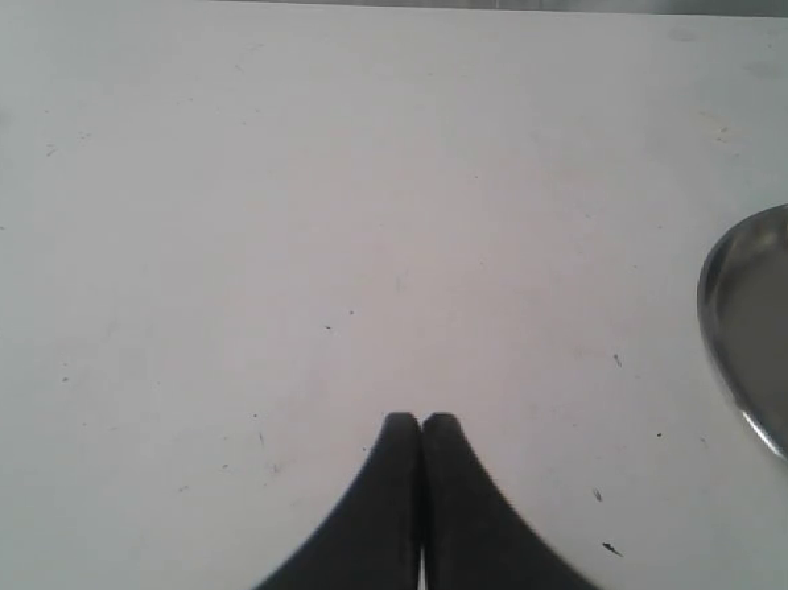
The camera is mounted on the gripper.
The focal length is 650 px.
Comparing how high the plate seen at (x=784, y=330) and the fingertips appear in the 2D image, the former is higher.
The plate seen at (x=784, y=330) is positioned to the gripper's right.
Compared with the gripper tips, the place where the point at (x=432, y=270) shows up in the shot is higher.
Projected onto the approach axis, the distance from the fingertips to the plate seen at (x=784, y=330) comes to 19.6 cm.
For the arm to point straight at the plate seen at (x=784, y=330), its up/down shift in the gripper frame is 6.2 cm down.
